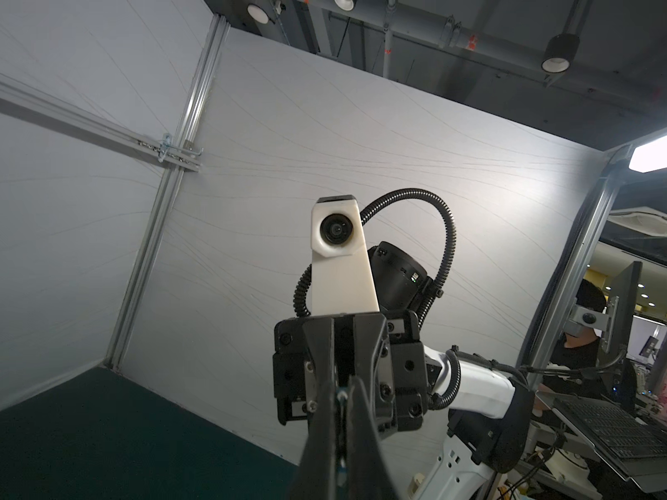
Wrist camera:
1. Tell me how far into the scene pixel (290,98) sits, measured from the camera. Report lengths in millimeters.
approximately 738 mm
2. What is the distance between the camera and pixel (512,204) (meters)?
approximately 0.667 m
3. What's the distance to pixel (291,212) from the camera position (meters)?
approximately 0.749 m
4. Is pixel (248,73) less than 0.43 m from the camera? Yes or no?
no
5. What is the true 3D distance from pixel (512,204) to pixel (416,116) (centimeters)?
approximately 30.9 cm
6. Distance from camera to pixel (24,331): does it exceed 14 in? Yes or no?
yes
